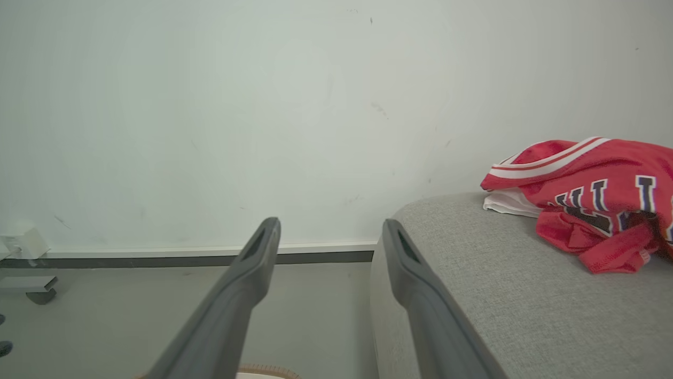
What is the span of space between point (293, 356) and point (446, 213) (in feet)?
1.421

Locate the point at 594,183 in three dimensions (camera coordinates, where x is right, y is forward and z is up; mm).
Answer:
(235, 228, 6)

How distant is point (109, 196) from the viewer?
0.677 metres

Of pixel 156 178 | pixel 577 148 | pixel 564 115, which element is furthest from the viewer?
pixel 156 178

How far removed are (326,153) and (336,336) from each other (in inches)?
16.56

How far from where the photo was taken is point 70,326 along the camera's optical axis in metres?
0.593

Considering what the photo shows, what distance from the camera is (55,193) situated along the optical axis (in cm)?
67.2

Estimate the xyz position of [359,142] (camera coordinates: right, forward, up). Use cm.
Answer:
(5.3, 61.2, 10.8)

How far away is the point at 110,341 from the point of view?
21.95 inches

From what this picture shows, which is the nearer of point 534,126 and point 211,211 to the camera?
point 534,126

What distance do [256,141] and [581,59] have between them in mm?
714

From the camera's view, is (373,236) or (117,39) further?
(373,236)

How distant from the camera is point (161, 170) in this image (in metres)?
0.643

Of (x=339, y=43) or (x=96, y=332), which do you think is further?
(x=96, y=332)

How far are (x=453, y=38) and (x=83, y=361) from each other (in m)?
1.037

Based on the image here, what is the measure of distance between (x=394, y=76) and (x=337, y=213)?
0.350m

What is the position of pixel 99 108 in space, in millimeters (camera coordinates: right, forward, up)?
(-533, 575, 184)

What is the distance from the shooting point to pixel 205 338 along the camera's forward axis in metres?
0.057

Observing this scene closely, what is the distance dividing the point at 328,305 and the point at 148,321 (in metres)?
0.452

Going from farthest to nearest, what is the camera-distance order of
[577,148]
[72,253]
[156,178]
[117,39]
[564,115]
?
1. [72,253]
2. [156,178]
3. [564,115]
4. [117,39]
5. [577,148]

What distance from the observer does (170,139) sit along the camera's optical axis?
1.994 ft

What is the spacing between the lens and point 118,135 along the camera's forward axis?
0.602m

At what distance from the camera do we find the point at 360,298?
0.650m
